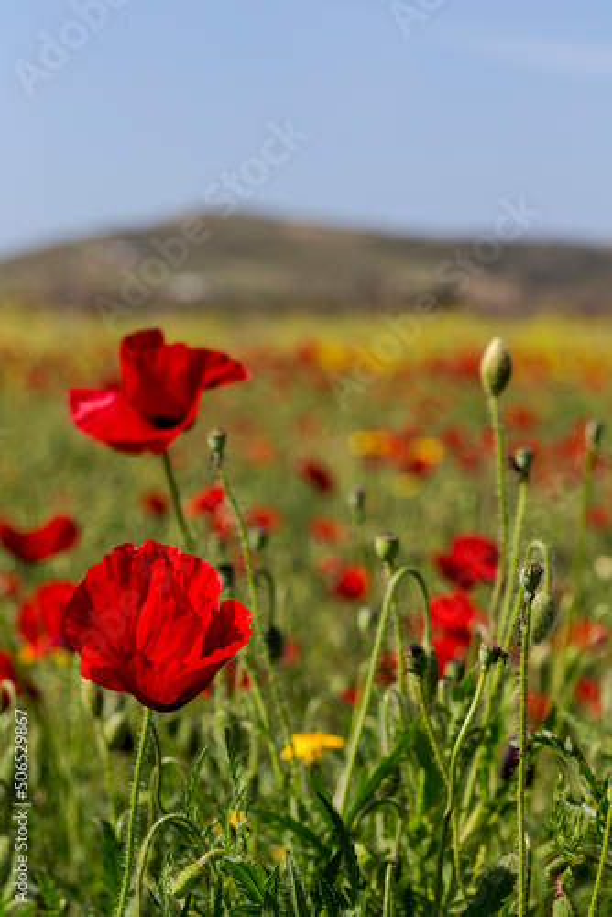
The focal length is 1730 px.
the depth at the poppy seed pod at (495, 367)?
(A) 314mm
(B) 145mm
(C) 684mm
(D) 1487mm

(C) 684mm

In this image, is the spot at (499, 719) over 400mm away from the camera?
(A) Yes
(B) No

(A) Yes

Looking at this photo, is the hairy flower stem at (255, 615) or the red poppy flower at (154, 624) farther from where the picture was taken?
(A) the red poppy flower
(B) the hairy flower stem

(B) the hairy flower stem

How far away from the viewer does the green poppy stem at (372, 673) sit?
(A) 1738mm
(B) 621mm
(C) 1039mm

(B) 621mm

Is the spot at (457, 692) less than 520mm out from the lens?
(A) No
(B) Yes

(A) No

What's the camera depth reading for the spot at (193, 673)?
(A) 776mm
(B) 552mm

(B) 552mm

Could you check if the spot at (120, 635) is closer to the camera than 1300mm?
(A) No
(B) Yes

(B) Yes

